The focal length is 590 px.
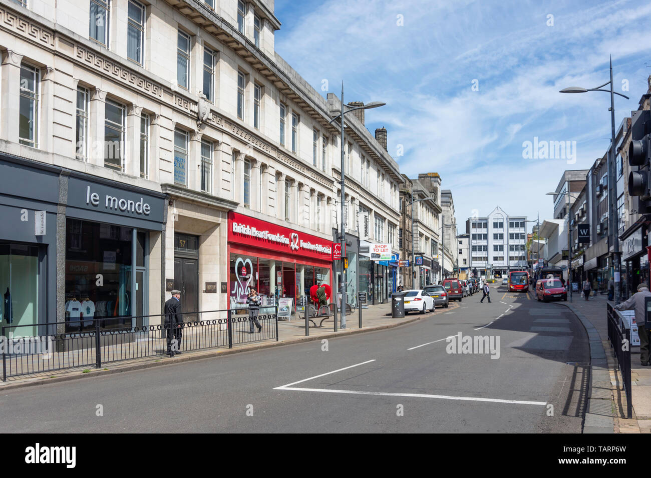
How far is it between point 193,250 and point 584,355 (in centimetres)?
1490

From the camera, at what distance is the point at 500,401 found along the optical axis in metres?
8.64

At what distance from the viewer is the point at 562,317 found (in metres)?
27.4

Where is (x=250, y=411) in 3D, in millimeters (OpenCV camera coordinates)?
(-1014, 2322, 8008)

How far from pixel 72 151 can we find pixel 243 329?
23.0ft

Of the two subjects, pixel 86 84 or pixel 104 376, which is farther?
pixel 86 84

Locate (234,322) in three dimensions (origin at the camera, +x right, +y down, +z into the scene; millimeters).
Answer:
(-2643, 2424, 17297)

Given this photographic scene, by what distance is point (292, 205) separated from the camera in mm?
31797

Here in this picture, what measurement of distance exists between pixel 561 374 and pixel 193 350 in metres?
9.35

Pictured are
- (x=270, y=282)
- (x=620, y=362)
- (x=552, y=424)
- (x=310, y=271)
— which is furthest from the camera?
(x=310, y=271)

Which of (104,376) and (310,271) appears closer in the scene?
(104,376)

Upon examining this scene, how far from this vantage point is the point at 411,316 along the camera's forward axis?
111ft

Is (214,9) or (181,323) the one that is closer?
(181,323)

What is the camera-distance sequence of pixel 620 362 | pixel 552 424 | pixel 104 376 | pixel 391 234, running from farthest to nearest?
1. pixel 391 234
2. pixel 104 376
3. pixel 620 362
4. pixel 552 424

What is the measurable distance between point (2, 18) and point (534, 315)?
978 inches

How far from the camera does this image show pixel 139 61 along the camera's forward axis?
19.8 metres

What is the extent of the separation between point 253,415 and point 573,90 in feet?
64.6

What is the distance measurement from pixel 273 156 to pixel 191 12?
863cm

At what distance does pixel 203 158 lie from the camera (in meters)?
23.3

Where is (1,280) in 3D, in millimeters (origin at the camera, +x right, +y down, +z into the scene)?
(-8048, 1025, 14766)

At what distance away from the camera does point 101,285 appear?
705 inches

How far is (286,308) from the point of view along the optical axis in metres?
28.2
